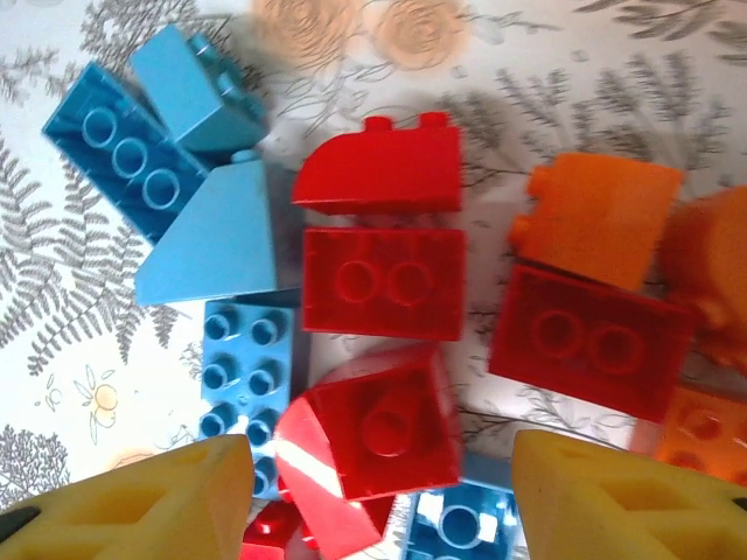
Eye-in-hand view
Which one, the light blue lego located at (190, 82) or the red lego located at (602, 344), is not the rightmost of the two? the light blue lego
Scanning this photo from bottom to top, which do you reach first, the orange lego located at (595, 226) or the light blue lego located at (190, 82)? the orange lego
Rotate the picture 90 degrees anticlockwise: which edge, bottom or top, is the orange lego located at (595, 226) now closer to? top
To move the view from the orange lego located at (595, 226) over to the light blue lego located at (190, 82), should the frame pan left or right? left
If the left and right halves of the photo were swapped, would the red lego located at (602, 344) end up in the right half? no
